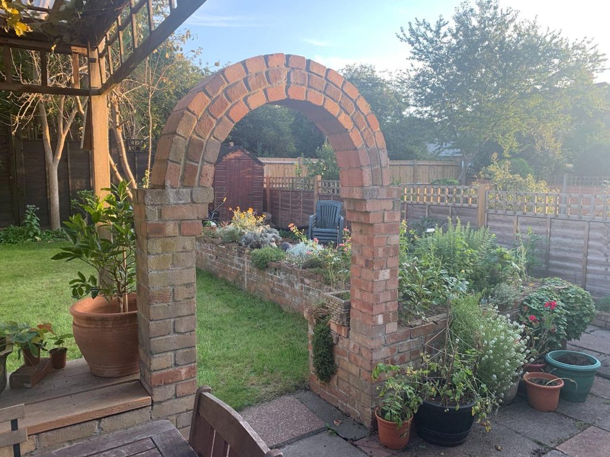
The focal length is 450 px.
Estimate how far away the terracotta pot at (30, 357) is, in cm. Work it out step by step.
Endpoints: (28, 348), (28, 366)
Actual size ≈ 11.2 cm
Size in the image = 366 − 348 = 18 px
Depth = focal length × actual size / size in the image = 450 × 11.2 / 18 = 280.0 cm
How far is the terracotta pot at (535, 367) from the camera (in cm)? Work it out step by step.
Endpoints: (523, 367), (545, 367)
Actual size ≈ 19.8 cm
Size in the image = 545 − 523 = 22 px
Depth = focal length × actual size / size in the image = 450 × 19.8 / 22 = 405.0 cm
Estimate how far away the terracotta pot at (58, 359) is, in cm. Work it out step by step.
Endpoints: (58, 347), (58, 369)
Actual size ≈ 14.6 cm
Size in the image = 369 − 347 = 22 px
Depth = focal length × actual size / size in the image = 450 × 14.6 / 22 = 298.6 cm
